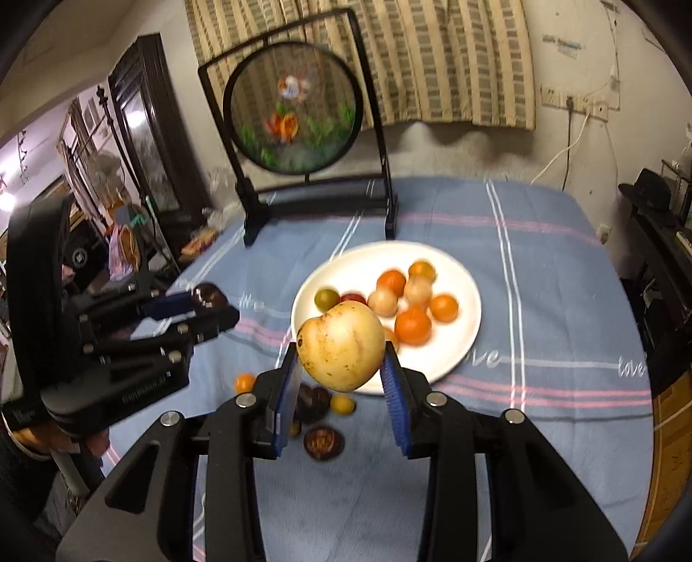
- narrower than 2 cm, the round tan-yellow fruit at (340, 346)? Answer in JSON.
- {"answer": false}
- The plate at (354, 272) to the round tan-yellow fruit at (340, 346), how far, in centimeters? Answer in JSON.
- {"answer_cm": 33.7}
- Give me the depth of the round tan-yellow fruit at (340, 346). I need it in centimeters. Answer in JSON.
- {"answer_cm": 9.8}
